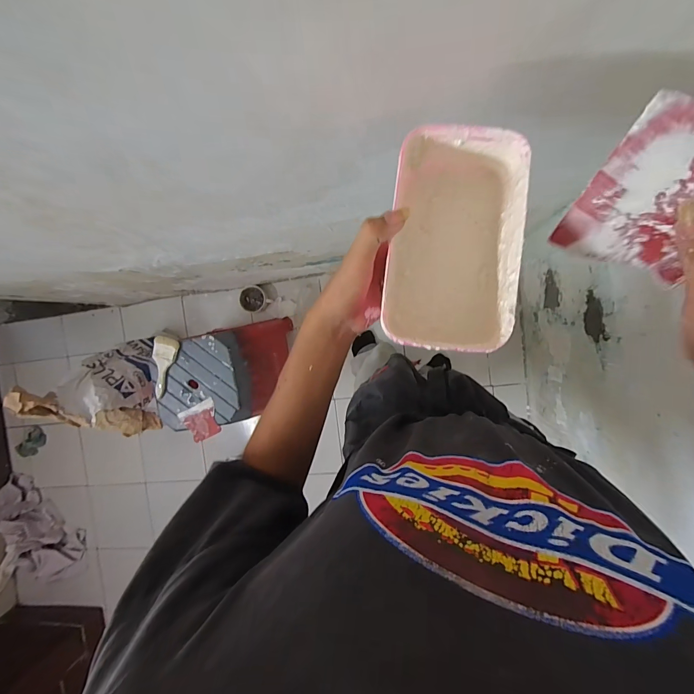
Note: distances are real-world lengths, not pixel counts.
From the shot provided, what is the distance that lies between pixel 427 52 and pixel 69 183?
17.66 inches

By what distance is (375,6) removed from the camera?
270 mm

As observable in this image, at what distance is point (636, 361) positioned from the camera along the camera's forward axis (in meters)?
0.691

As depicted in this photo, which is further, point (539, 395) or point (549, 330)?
point (539, 395)

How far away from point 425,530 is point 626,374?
729mm

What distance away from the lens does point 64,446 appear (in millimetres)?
1645

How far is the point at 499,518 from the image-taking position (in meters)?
0.231

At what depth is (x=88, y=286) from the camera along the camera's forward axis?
46.05 inches

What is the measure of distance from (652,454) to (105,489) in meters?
2.000

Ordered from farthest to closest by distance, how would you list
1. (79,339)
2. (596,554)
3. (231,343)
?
(79,339), (231,343), (596,554)

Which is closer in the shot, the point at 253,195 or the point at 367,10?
the point at 367,10

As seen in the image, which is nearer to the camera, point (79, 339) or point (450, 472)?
point (450, 472)

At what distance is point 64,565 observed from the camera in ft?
5.151

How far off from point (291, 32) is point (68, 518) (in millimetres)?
2062

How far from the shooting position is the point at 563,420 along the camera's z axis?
41.26 inches

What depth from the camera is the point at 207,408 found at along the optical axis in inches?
41.63

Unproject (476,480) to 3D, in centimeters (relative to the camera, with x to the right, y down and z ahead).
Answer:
(9.6, 9.9, 26.9)

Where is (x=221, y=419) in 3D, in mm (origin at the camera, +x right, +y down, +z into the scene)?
(-366, 210, 1057)

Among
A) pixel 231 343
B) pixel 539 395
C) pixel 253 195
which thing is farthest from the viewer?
pixel 539 395

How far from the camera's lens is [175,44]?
0.928ft

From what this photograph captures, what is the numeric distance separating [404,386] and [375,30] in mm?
383

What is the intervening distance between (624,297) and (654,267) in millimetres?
493

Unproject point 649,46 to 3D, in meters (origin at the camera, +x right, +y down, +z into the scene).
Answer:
(0.290, -0.288, 0.349)
